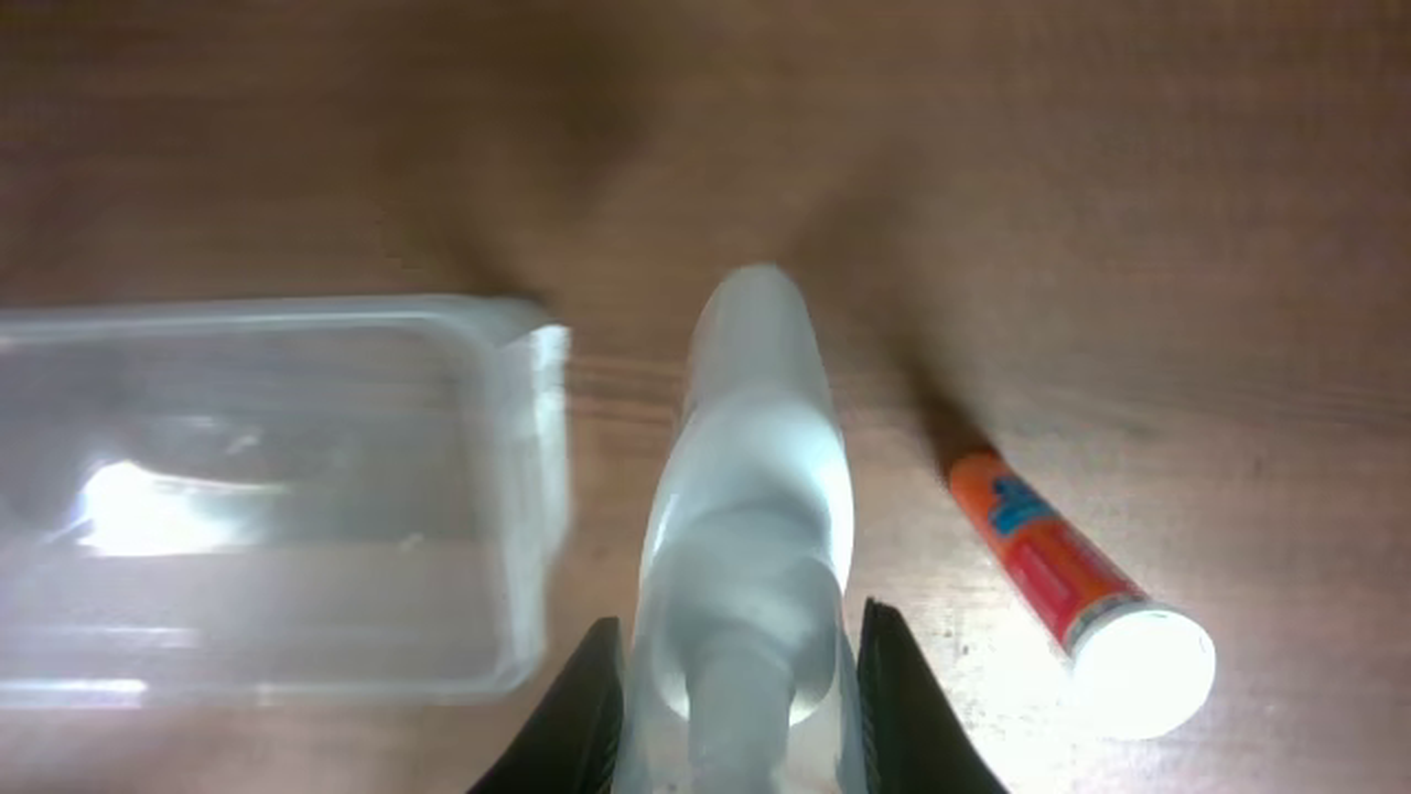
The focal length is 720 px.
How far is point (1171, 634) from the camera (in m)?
0.171
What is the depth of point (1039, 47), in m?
0.265
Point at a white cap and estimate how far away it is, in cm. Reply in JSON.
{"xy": [1143, 651], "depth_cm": 17.3}
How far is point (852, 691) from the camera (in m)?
0.072
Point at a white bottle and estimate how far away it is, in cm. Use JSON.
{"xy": [777, 669], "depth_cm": 7.7}
